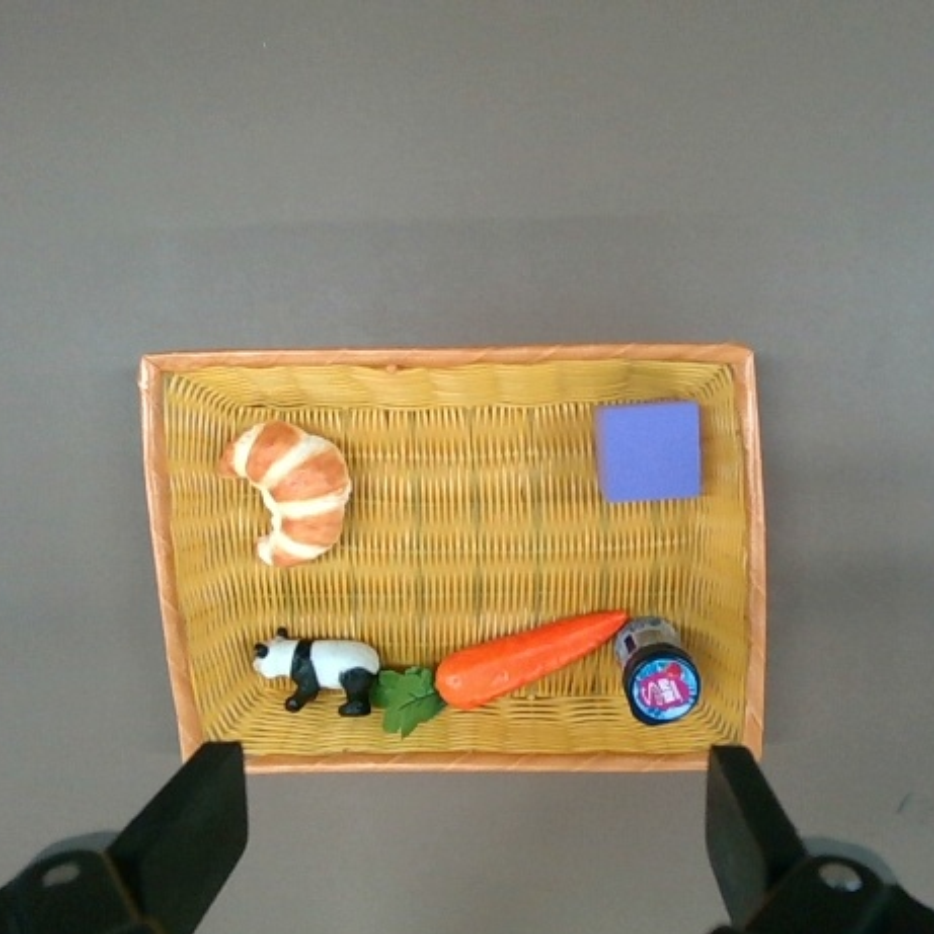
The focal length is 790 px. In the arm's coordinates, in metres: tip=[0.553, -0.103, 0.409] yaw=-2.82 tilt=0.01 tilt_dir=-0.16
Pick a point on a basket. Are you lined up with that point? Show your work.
Basket: at (481, 531)
Spot straight below the gripper: (515, 533)
Gap right in the image ≈ -0.024 m
Gap up in the image ≈ 0.001 m
Image right, in the arm's axes = (cos(yaw), sin(yaw)) = (cos(-2.82), sin(-2.82)) = (-0.949, -0.316)
Image up, in the arm's axes = (-sin(yaw), cos(yaw)) = (0.316, -0.949)
Move = gap right · image right + gap up · image up = -0.024 · (-0.949, -0.316) + 0.001 · (0.316, -0.949) = (0.023, 0.007) m
Target = tip + move = (0.553, -0.103) + (0.023, 0.007) = (0.576, -0.096) m
Distance to move = √(0.023² + 0.007²) = 0.024 m
Lined up (within 0.02 m)? 0.024 ≥ 0.02, so no
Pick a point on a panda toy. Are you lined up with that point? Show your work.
Panda toy: at (323, 663)
Spot straight below the gripper: (515, 533)
Gap right in the image ≈ -0.136 m
Gap up in the image ≈ -0.088 m
Image right, in the arm's axes = (cos(yaw), sin(yaw)) = (cos(-2.82), sin(-2.82)) = (-0.949, -0.316)
Image up, in the arm's axes = (-sin(yaw), cos(yaw)) = (0.316, -0.949)
Move = gap right · image right + gap up · image up = -0.136 · (-0.949, -0.316) + (-0.088) · (0.316, -0.949) = (0.101, 0.126) m
Target = tip + move = (0.553, -0.103) + (0.101, 0.126) = (0.654, 0.023) m
Distance to move = √(0.101² + 0.126²) = 0.161 m
Lined up (within 0.02 m)? 0.161 ≥ 0.02, so no
